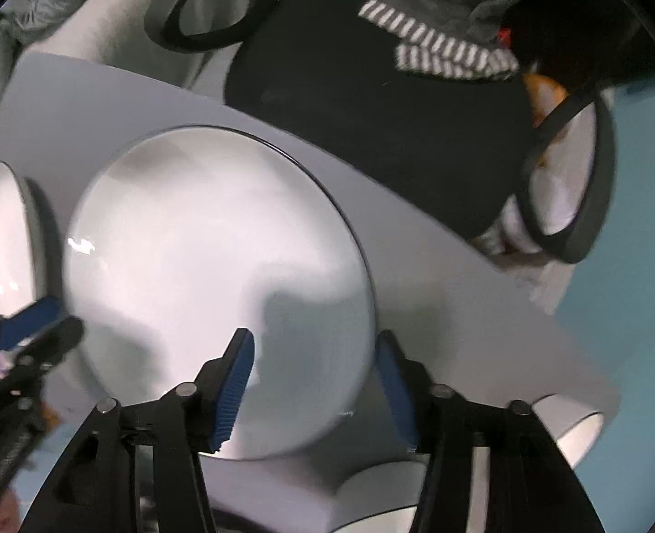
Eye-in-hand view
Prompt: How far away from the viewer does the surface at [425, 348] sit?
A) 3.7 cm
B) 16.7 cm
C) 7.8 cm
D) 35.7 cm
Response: B)

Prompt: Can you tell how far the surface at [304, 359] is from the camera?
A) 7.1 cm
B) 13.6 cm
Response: B)

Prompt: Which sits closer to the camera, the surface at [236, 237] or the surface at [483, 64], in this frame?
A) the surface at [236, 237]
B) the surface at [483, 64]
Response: A)

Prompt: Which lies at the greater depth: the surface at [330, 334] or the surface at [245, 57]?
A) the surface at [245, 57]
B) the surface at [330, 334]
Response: A)

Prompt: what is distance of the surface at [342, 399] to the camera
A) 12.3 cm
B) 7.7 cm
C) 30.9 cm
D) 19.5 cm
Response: A)

